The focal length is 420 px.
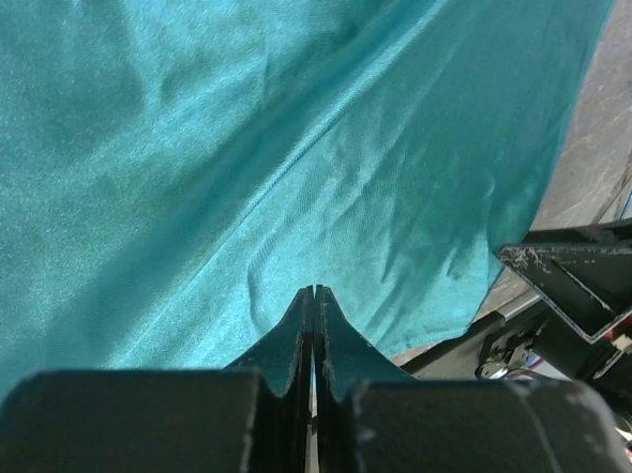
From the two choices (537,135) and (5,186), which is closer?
(5,186)

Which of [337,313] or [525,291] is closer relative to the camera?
[337,313]

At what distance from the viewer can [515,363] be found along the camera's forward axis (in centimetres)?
46.0

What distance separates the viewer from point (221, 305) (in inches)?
7.83

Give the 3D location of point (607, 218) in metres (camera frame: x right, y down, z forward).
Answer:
(0.313, -0.019, 0.443)

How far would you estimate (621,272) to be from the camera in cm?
25.4

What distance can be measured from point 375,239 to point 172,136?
129 mm

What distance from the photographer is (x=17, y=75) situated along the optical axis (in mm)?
116

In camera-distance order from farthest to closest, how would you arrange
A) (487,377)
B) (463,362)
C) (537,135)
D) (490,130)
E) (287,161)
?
(487,377)
(463,362)
(537,135)
(490,130)
(287,161)

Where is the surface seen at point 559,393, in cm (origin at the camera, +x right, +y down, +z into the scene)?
(1.9, 1.2, 3.2)

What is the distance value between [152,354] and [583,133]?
1.092ft

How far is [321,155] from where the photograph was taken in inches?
7.42

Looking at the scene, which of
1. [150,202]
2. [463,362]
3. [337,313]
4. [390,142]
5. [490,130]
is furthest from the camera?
[463,362]

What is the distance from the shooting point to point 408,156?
0.221 meters

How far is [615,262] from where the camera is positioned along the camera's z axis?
0.836 ft

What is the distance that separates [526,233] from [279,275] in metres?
0.204

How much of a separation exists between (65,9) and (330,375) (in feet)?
0.391

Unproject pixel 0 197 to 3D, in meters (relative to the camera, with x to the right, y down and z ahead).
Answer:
(-0.096, -0.012, 0.128)

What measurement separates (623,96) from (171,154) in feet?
1.147

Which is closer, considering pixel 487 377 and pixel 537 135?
pixel 537 135

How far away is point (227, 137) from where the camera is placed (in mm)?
160

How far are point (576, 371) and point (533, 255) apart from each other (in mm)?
208

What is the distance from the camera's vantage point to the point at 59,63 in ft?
0.393
